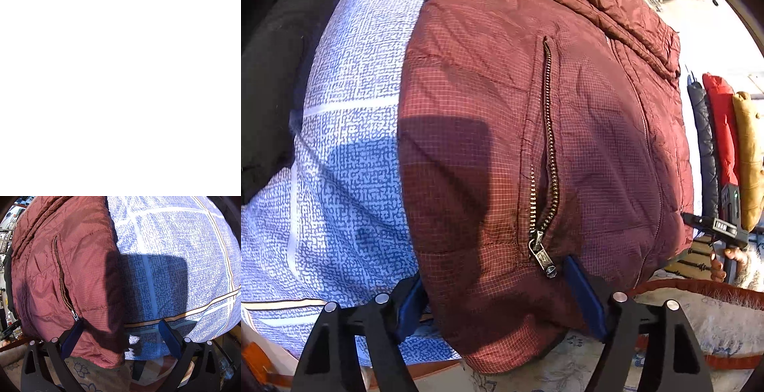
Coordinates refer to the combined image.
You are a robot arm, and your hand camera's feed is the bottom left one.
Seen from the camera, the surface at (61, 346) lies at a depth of 6 cm.
